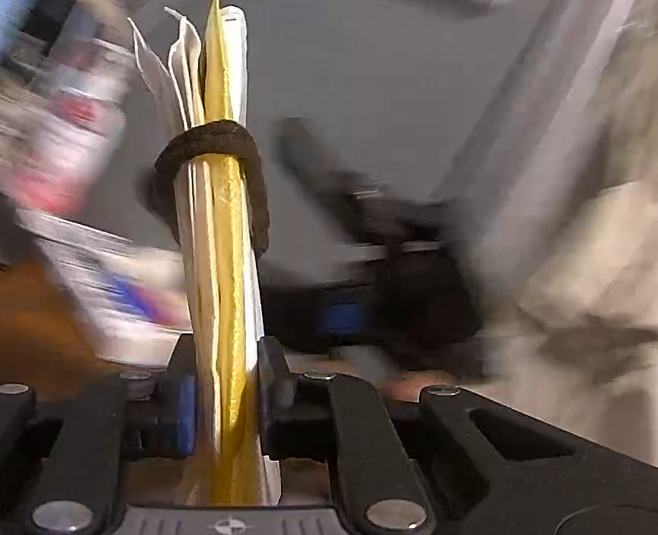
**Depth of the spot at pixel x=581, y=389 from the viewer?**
69.8 centimeters

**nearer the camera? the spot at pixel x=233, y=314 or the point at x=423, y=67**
The spot at pixel x=233, y=314

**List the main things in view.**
Black gripper, paper-like bundle, dark band, blurry black device, grey surface, red and white items, beige fabric-like material

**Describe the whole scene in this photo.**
A black gripper holds a thin bundle of white, cream and yellow paper-like pieces, with a dark band looped around it. Behind it, a grey surface and a black device with a blue patch are blurred by motion. Blurry red, white and brown items are on the left, and beige fabric-like material is on the right.

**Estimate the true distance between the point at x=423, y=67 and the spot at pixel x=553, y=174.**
15.4 centimeters

